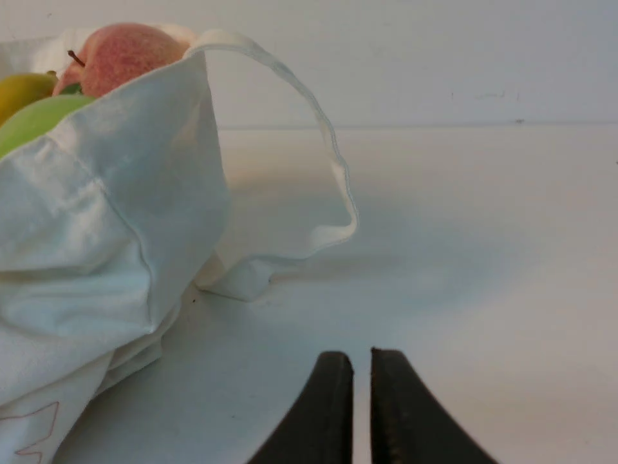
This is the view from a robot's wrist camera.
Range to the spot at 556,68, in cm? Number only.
53.0

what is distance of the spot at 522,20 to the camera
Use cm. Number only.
50.8

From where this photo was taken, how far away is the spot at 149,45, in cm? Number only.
29.3

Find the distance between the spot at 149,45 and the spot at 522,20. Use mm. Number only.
354

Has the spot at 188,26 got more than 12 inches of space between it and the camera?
yes

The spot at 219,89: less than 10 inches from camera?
no

